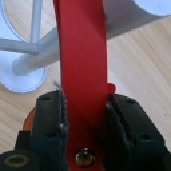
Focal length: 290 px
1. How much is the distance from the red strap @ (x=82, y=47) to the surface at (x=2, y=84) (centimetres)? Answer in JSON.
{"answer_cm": 24.9}
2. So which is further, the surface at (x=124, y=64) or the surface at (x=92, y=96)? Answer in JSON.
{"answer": "surface at (x=124, y=64)"}
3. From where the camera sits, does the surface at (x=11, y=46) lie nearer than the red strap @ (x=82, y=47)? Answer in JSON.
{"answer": false}
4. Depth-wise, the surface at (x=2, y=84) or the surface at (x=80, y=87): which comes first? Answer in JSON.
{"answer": "surface at (x=80, y=87)"}
